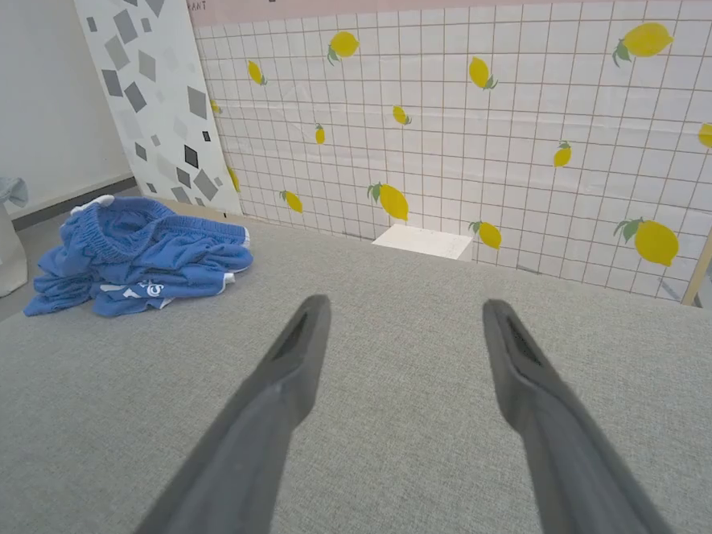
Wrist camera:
The distance from the camera to the point at (453, 353) comes out to 29.8 cm.
The depth at the shorts @ (135, 260) is 37.4 cm.
Looking through the camera, the point at (7, 232) is about 129.0 cm away.
In camera coordinates, the point at (101, 234) has a depth of 34.6 cm.
Measured from the camera, the closer of the point at (203, 171) and the point at (216, 272) is the point at (216, 272).
The depth of the point at (446, 68) is 79.8 cm.
From the viewpoint of this photo, the point at (650, 290) is 76.4 cm away.
A straight line from the shorts @ (135, 260) to the point at (101, 234) would be 3.8 cm long.
